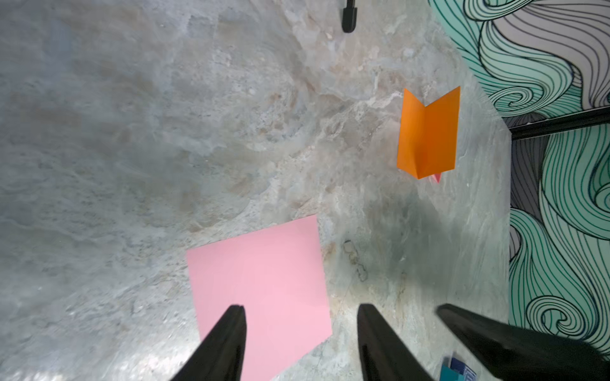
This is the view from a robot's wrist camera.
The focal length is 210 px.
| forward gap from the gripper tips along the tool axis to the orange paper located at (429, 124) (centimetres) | 28.8 |
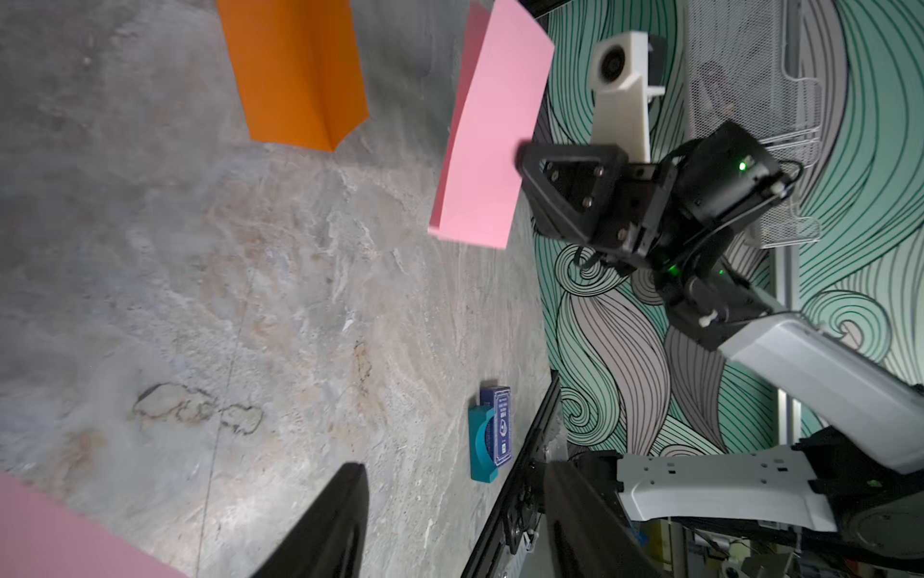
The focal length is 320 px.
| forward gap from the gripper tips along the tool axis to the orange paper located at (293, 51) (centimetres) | 19.9 |
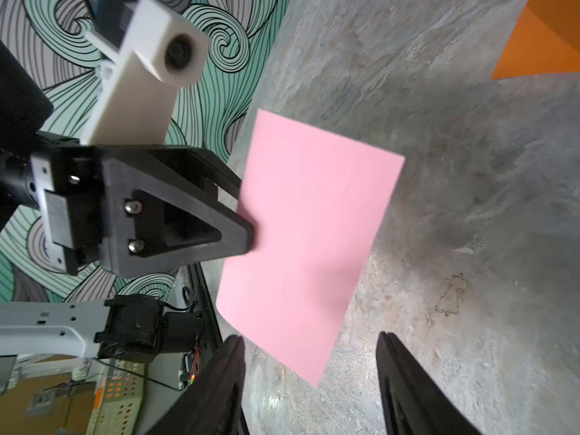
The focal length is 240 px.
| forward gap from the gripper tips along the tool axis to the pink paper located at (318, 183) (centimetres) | 5.1 |
